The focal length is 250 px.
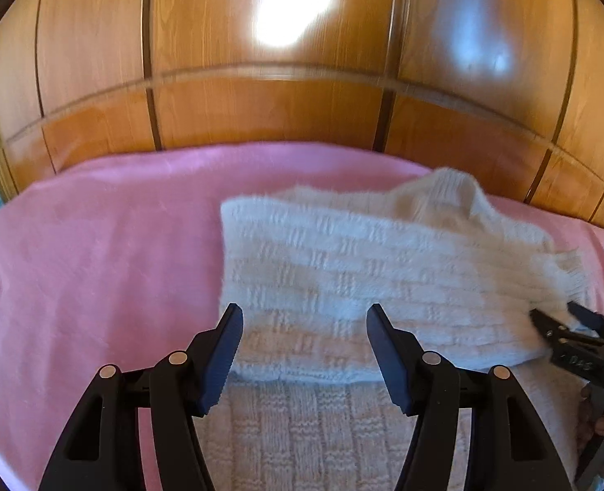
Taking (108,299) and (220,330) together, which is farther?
(108,299)

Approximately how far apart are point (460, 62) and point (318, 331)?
0.42m

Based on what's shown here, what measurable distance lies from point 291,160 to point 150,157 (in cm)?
23.6

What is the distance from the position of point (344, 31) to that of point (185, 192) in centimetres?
31.1

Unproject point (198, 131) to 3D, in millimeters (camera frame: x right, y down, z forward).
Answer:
(-181, -199, 386)

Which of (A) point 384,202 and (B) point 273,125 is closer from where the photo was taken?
(A) point 384,202

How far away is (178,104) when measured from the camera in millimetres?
352

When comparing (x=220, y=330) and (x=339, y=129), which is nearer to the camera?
(x=220, y=330)

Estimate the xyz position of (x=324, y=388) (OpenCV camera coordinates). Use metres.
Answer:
(0.013, 0.086, 0.135)

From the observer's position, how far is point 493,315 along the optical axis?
0.17m

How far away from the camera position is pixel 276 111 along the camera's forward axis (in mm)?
361

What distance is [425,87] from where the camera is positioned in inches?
11.86

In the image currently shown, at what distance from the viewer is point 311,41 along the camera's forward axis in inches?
10.98

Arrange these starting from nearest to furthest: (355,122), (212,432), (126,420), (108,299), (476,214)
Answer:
1. (126,420)
2. (212,432)
3. (108,299)
4. (476,214)
5. (355,122)

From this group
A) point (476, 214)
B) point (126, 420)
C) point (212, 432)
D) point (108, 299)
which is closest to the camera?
point (126, 420)

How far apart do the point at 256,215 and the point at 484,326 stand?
20.9cm

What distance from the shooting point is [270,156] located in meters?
0.33

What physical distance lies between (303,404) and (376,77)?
1.320 ft

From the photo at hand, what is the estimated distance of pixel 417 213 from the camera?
9.69 inches

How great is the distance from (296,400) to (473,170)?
468 millimetres

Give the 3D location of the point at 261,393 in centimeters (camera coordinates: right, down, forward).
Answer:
(-2.4, 8.7, 13.1)

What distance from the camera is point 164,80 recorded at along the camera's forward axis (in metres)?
0.32

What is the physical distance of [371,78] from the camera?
1.013ft
